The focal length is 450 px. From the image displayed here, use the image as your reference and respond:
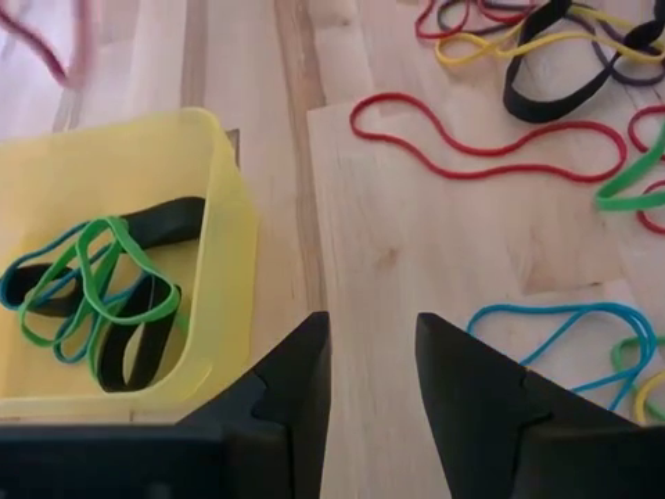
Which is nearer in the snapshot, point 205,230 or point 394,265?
point 205,230

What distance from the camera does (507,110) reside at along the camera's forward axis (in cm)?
24.4

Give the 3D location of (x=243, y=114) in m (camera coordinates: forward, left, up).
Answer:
(0.288, 0.057, 0.086)

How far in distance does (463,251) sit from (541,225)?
1.50 inches

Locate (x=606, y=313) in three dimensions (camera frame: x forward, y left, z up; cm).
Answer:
(18.5, -11.4, -2.7)

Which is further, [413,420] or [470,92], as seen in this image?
[470,92]

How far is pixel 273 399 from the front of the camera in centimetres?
6.4

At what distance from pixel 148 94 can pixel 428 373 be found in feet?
0.99

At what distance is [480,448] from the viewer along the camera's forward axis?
0.07 meters

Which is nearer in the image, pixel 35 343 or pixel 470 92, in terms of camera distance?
pixel 35 343

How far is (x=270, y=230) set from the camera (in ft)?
0.79

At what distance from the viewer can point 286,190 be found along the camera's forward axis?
0.25 metres

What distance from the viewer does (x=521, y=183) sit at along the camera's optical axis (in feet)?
0.73

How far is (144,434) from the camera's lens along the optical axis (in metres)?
0.04

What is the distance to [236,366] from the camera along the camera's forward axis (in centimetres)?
19.5

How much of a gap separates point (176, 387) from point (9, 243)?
199 mm

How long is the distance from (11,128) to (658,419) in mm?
428
